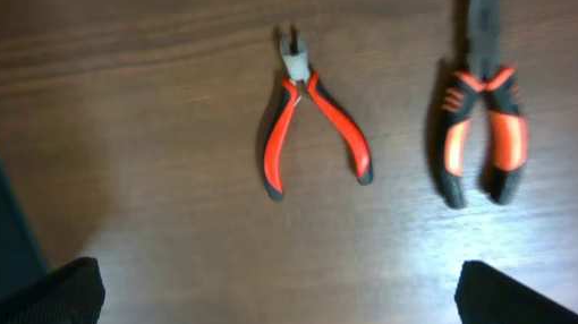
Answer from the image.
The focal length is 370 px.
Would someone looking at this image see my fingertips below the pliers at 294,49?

Yes

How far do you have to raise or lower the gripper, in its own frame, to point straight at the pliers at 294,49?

Up by 0.029 metres

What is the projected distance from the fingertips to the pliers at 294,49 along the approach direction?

0.163 metres

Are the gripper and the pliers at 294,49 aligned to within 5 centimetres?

Yes

